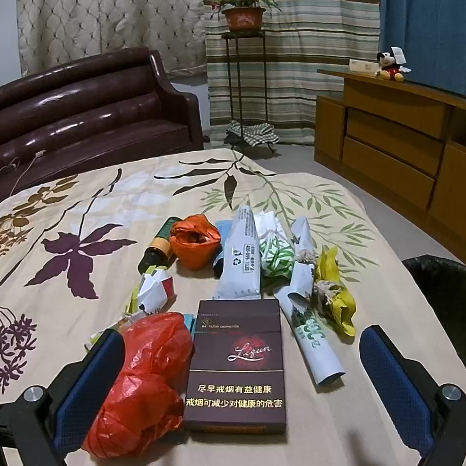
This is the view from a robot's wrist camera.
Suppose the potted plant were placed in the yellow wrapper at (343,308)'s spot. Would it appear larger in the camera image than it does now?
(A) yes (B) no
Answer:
(A) yes
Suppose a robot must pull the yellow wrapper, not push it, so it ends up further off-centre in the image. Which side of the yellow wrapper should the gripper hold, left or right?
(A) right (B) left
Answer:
(A) right
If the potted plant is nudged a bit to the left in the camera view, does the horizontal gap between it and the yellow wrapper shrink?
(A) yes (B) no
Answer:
(B) no
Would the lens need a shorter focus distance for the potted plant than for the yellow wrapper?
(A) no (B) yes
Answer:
(A) no
